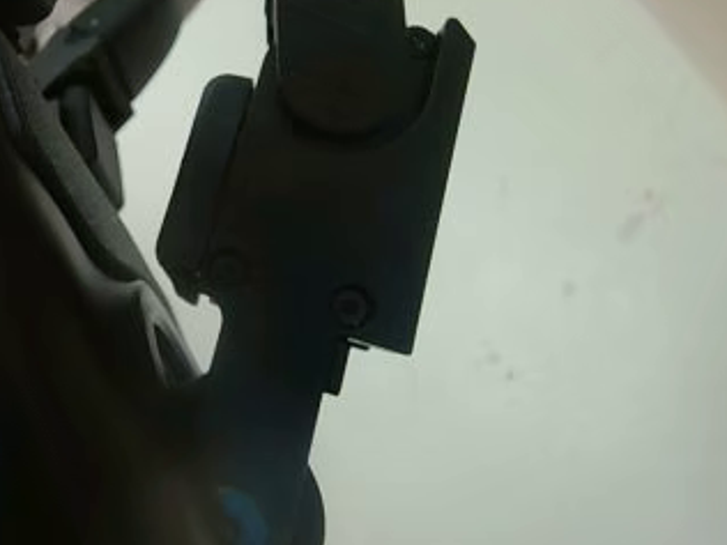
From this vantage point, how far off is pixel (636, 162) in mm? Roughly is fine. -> around 254 millimeters
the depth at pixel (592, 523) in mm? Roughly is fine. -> around 240 millimeters
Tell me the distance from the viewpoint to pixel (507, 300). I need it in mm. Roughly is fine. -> around 268 millimeters
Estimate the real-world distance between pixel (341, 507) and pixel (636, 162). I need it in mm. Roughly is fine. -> around 166 millimeters
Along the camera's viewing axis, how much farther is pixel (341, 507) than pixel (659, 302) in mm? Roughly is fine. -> around 46 millimeters
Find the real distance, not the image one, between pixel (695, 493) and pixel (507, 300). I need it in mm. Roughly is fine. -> around 76 millimeters
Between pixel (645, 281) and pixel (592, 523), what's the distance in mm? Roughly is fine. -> around 75 millimeters
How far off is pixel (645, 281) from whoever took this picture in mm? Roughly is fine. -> around 245 millimeters
